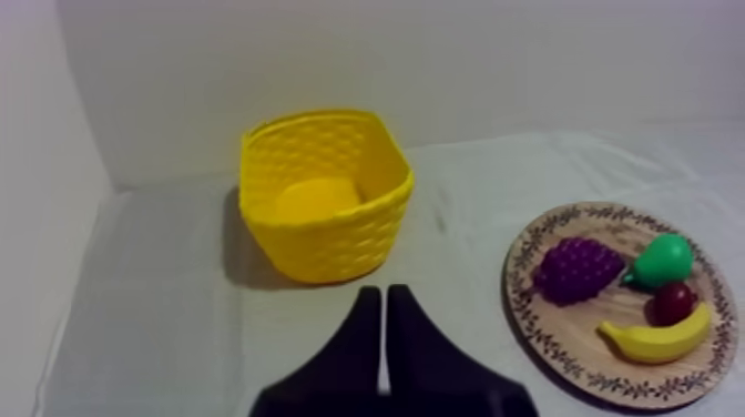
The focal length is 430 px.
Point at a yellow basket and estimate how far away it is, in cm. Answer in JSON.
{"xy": [332, 142], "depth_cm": 62.2}
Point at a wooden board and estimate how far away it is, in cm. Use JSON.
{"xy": [647, 387], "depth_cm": 34.8}
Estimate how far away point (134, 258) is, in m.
0.536
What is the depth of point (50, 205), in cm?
46.7
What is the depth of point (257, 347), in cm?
43.2
